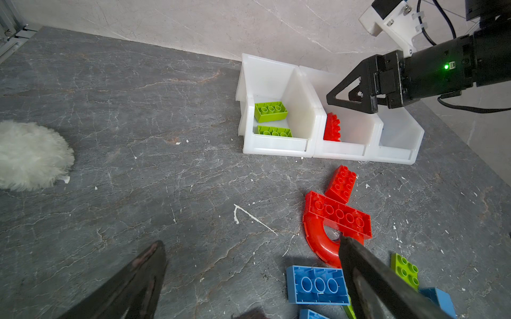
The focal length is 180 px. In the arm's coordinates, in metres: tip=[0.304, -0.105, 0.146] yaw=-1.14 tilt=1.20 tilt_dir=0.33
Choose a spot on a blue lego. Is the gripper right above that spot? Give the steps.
Blue lego: at (316, 285)
Spot straight below the gripper: (223, 288)
Gap right in the image ≈ 0.103 m
Gap up in the image ≈ 0.003 m
Image right, in the arm's axes = (cos(yaw), sin(yaw)) = (cos(-1.14), sin(-1.14)) = (0.418, -0.909)
Image up, in the arm's axes = (-sin(yaw), cos(yaw)) = (0.909, 0.418)
Move = gap right · image right + gap up · image up = 0.103 · (0.418, -0.909) + 0.003 · (0.909, 0.418) = (0.046, -0.092) m
Target = tip + move = (0.304, -0.105) + (0.046, -0.092) = (0.350, -0.197) m
Distance to move = √(0.046² + (-0.092)²) = 0.103 m
Lined up (within 0.02 m)? 0.103 ≥ 0.02, so no
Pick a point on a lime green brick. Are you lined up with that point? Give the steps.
Lime green brick: at (407, 270)
Spot straight below the gripper: (223, 288)
Gap right in the image ≈ 0.250 m
Gap up in the image ≈ 0.022 m
Image right, in the arm's axes = (cos(yaw), sin(yaw)) = (cos(-1.14), sin(-1.14)) = (0.418, -0.909)
Image up, in the arm's axes = (-sin(yaw), cos(yaw)) = (0.909, 0.418)
Move = gap right · image right + gap up · image up = 0.250 · (0.418, -0.909) + 0.022 · (0.909, 0.418) = (0.124, -0.218) m
Target = tip + move = (0.304, -0.105) + (0.124, -0.218) = (0.428, -0.323) m
Distance to move = √(0.124² + (-0.218)²) = 0.251 m
Lined up (within 0.02 m)? 0.251 ≥ 0.02, so no
